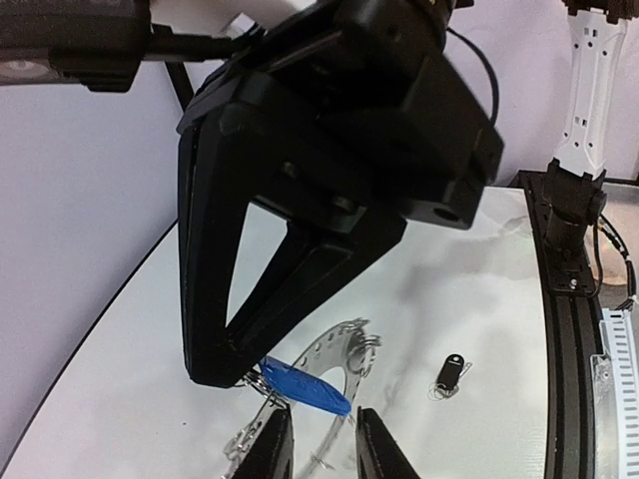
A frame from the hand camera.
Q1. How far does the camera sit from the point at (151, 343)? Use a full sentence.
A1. The estimated depth of the point at (151, 343) from the camera is 47.5 centimeters.

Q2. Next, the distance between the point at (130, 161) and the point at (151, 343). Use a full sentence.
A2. From the point at (130, 161) to the point at (151, 343) it is 37.8 centimeters.

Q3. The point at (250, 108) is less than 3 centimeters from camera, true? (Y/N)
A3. N

